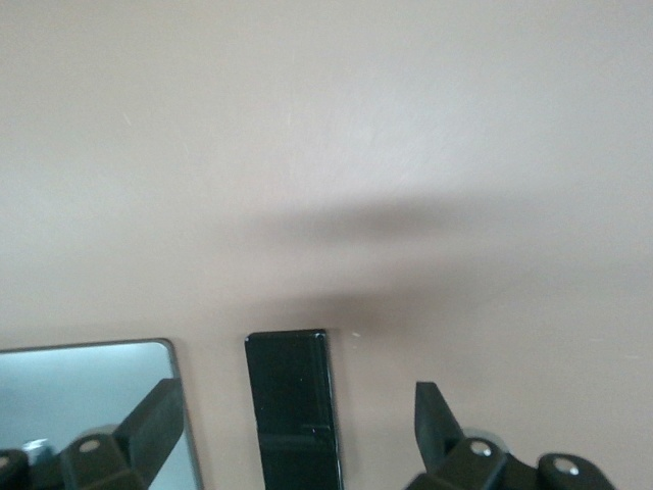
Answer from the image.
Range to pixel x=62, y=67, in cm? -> 32.3 cm.
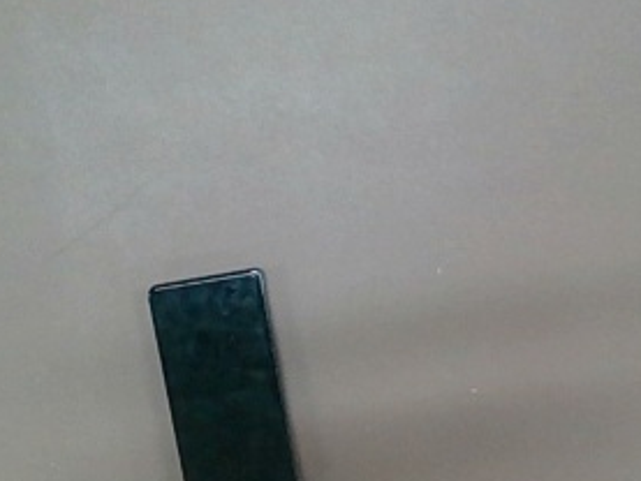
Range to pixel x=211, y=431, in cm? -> 56.5 cm.
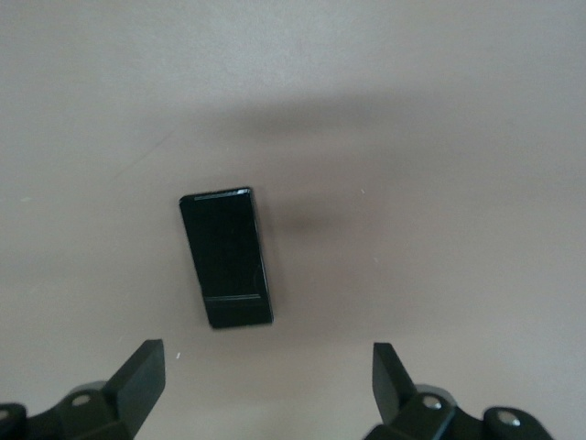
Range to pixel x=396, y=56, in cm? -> 30.7 cm.
